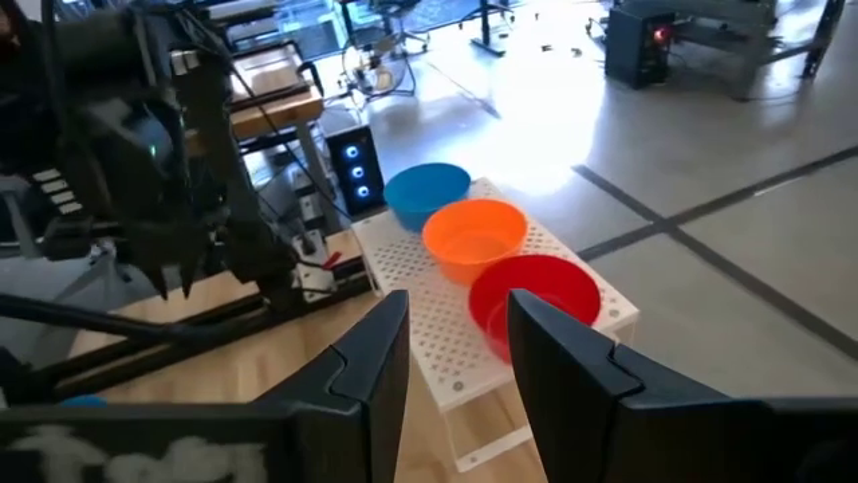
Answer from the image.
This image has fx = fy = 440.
my fingertips and the red bowl at [540, 274]: how far apart?
(A) 3.1 in (B) 13.8 in (C) 1.4 in (D) 6.5 in
(B) 13.8 in
Compute the depth of the white perforated rack at [463, 370] in camera coordinates.
(A) 8.4 in (B) 15.9 in
(B) 15.9 in
Give the vertical distance between the gripper's pointing direction and the white perforated rack at [463, 370] in the hand-mounted camera view.
(A) 7.9 in down (B) 7.9 in up
(A) 7.9 in down
